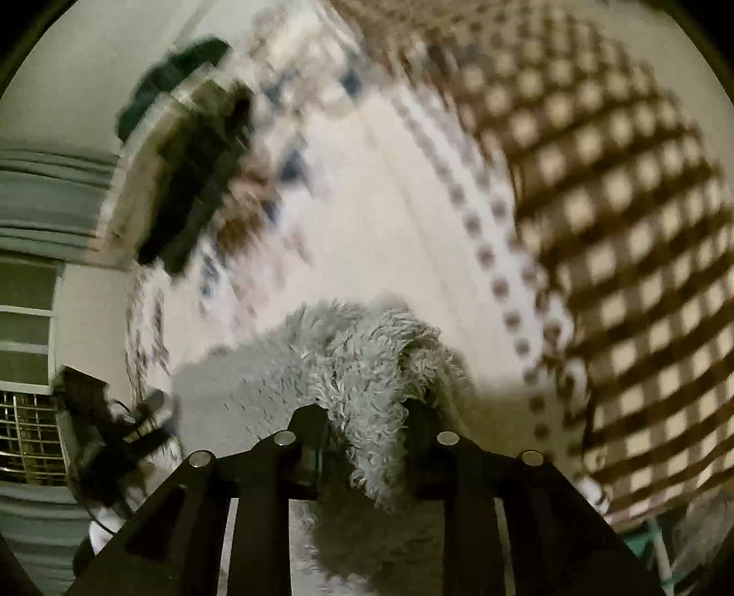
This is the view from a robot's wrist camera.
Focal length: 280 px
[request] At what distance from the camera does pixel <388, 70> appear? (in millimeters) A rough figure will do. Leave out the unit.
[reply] 193
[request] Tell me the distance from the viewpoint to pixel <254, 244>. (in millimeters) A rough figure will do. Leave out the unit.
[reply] 282
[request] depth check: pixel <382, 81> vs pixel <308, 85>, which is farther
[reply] pixel <308, 85>
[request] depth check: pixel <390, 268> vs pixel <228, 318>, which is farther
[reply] pixel <228, 318>
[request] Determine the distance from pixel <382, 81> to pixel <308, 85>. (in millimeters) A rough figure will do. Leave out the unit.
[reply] 119
